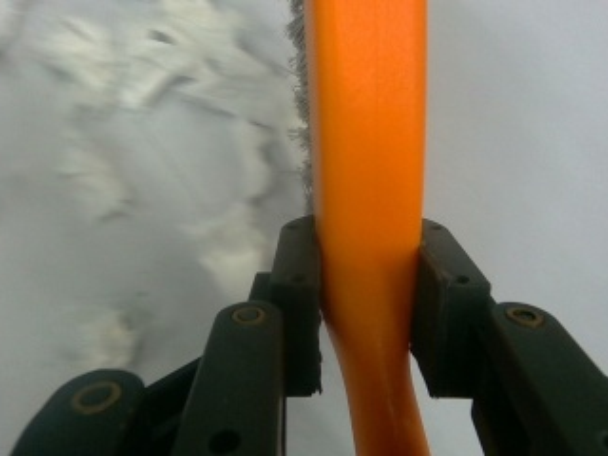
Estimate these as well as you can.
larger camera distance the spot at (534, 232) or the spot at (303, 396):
The spot at (534, 232)
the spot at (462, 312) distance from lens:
7.4 centimeters
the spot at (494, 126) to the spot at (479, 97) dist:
1.6 centimeters
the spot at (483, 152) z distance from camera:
20.1 centimeters
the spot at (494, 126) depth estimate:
20.2 centimeters
